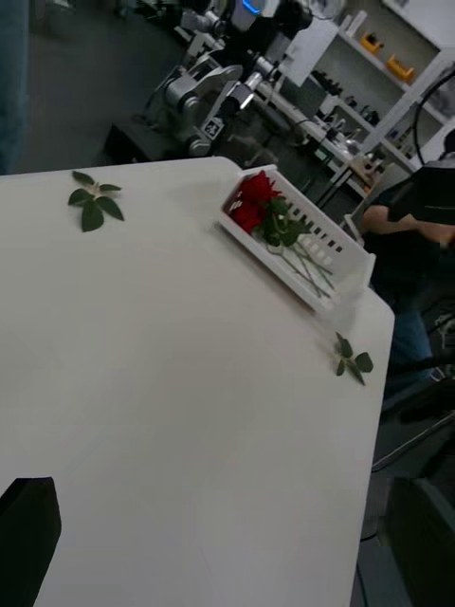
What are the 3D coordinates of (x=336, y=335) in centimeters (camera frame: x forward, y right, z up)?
(76.0, 22.8, -6.4)

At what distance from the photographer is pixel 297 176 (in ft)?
13.214

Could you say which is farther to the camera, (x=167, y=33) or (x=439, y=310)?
(x=167, y=33)

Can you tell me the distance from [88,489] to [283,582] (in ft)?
0.764

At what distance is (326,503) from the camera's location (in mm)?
499

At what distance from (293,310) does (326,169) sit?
4.037 meters

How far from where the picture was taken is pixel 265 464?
0.484 m

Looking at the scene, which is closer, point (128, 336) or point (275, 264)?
point (128, 336)

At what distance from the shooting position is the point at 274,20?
6.251 ft

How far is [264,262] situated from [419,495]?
72.9cm

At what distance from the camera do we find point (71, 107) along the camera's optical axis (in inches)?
100.34

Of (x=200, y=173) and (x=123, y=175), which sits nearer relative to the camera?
(x=123, y=175)

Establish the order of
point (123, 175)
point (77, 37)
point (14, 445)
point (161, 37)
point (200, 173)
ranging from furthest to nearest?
point (161, 37) → point (77, 37) → point (200, 173) → point (123, 175) → point (14, 445)

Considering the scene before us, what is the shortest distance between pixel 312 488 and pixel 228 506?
143 mm

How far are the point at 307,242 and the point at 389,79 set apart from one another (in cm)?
509.7

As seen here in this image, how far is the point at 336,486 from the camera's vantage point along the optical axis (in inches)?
20.86

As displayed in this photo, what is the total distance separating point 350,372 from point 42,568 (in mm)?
733

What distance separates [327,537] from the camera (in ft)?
1.520

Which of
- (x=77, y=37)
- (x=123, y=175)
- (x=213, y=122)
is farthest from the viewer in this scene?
(x=77, y=37)

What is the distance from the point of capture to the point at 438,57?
4519mm

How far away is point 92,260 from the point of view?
0.548m

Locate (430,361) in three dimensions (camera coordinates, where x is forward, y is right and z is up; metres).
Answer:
(1.452, 0.807, -0.229)

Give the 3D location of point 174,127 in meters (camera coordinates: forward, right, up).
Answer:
(2.282, -0.311, 1.088)
